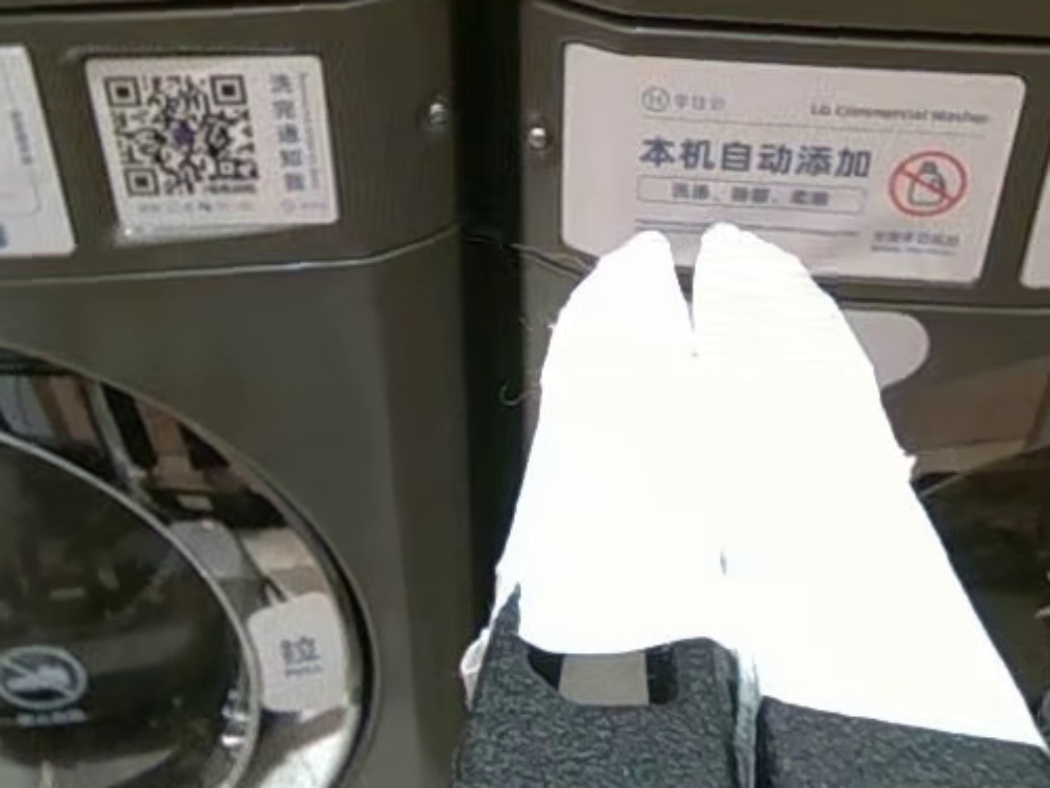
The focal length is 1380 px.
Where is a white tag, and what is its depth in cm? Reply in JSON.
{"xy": [845, 156], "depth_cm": 58.1}
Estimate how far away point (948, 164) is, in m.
0.581
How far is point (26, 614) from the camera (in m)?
0.790
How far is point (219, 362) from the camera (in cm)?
67.7
